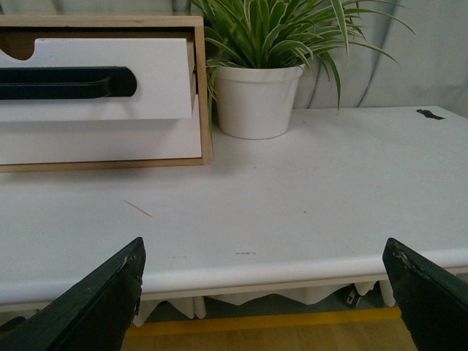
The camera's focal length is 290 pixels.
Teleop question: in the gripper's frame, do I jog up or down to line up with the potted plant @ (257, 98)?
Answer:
Down.
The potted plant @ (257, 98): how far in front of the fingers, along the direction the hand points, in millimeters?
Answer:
434 millimeters.
